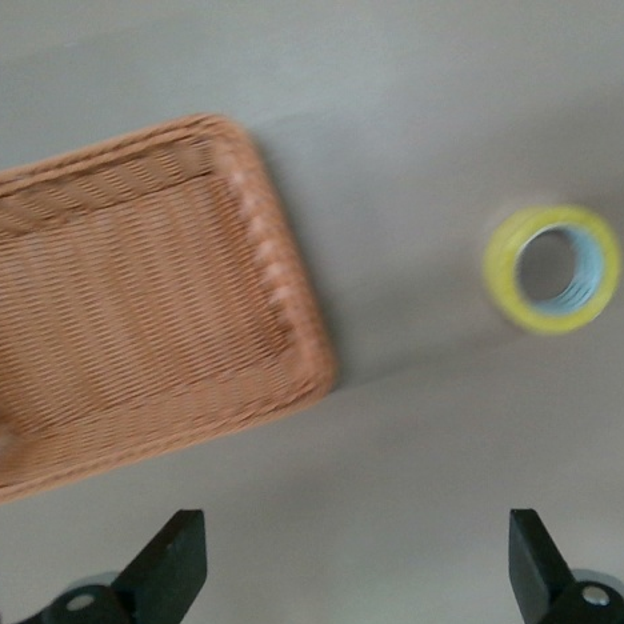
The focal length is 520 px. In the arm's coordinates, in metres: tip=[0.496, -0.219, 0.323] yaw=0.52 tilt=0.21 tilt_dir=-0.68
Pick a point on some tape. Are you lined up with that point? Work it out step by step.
Tape: pixel (560, 314)
Going straight down, the gripper lands at: (351, 296)
Offset right in the image ≈ 0.184 m
Offset up in the image ≈ -0.015 m
Image right, in the arm's axes = (cos(yaw), sin(yaw)) = (cos(0.52), sin(0.52)) = (0.868, 0.497)
Image up, in the arm's axes = (-sin(yaw), cos(yaw)) = (-0.497, 0.868)
Move = offset right × image right + offset up × image up = 0.184 × (0.868, 0.497) + (-0.015) × (-0.497, 0.868) = (0.167, 0.078) m
Target = tip + move = (0.496, -0.219) + (0.167, 0.078) = (0.663, -0.141) m
Length of the move = √(0.167² + 0.078²) = 0.184 m
Lined up (within 0.02 m)? 0.184 ≥ 0.02, so no
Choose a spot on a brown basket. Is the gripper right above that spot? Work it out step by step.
Brown basket: pixel (139, 316)
Going straight down, the gripper lands at: (351, 296)
Offset right in the image ≈ -0.190 m
Offset up in the image ≈ -0.011 m
Image right, in the arm's axes = (cos(yaw), sin(yaw)) = (cos(0.52), sin(0.52)) = (0.868, 0.497)
Image up, in the arm's axes = (-sin(yaw), cos(yaw)) = (-0.497, 0.868)
Move = offset right × image right + offset up × image up = -0.190 × (0.868, 0.497) + (-0.011) × (-0.497, 0.868) = (-0.159, -0.104) m
Target = tip + move = (0.496, -0.219) + (-0.159, -0.104) = (0.337, -0.323) m
Length of the move = √((-0.159)² + (-0.104)²) = 0.190 m
Lined up (within 0.02 m)? 0.190 ≥ 0.02, so no
